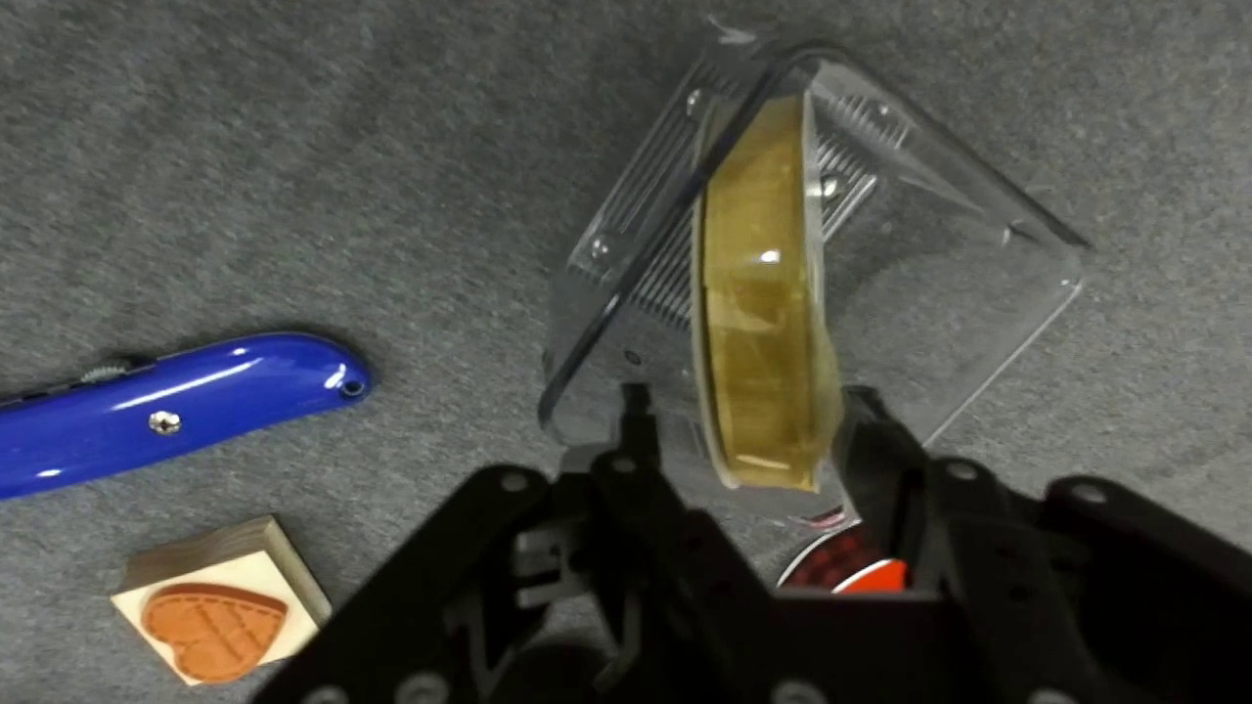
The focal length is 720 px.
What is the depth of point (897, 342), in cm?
28.1
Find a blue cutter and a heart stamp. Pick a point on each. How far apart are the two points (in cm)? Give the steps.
Blue cutter: at (196, 411), depth: about 21.9 cm
Heart stamp: at (214, 626), depth: about 25.0 cm
Gap across the image: about 7.9 cm
Depth gap = 25.0 - 21.9 = 3.1 cm
Distance = sqrt(gap across the image^2 + depth gap^2) = sqrt(7.9^2 + 3.1^2) = 8.5 cm
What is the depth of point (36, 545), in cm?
24.5
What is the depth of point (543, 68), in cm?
20.3
